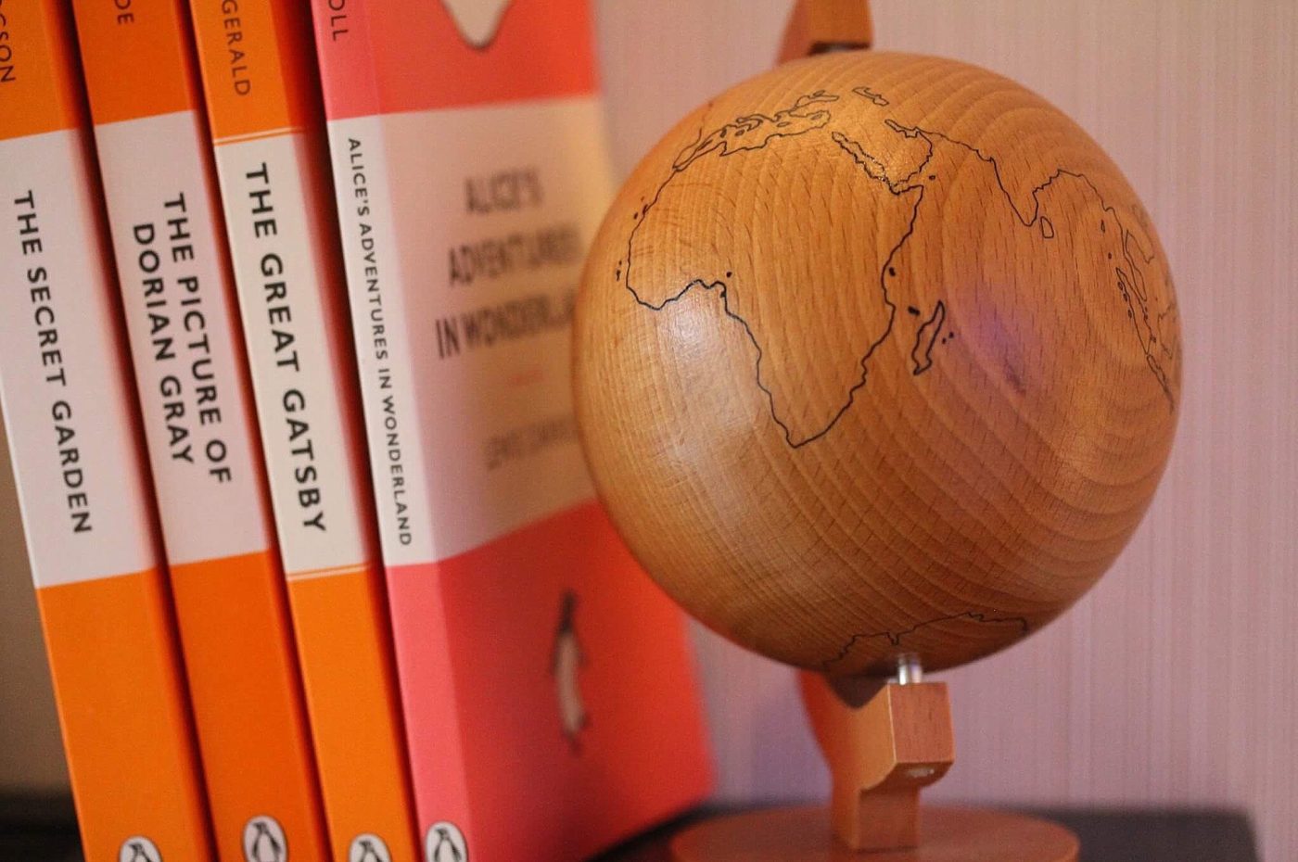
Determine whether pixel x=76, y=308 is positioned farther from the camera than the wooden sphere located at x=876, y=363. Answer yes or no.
yes
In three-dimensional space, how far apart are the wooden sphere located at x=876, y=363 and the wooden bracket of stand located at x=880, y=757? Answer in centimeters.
6.2 cm
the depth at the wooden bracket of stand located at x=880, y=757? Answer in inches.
11.1 in
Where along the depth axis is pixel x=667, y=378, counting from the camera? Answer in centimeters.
26.6 cm
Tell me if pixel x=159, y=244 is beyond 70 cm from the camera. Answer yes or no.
no
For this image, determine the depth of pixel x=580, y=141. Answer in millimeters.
357 mm
